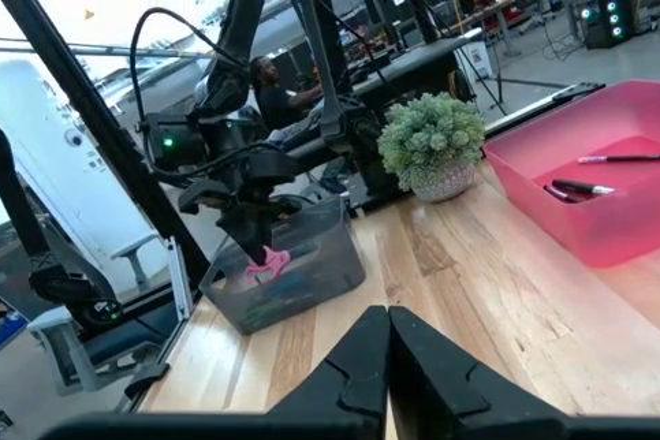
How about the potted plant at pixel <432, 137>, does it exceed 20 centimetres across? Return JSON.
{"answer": false}
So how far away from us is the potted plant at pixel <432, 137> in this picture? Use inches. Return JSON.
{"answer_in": 22.2}
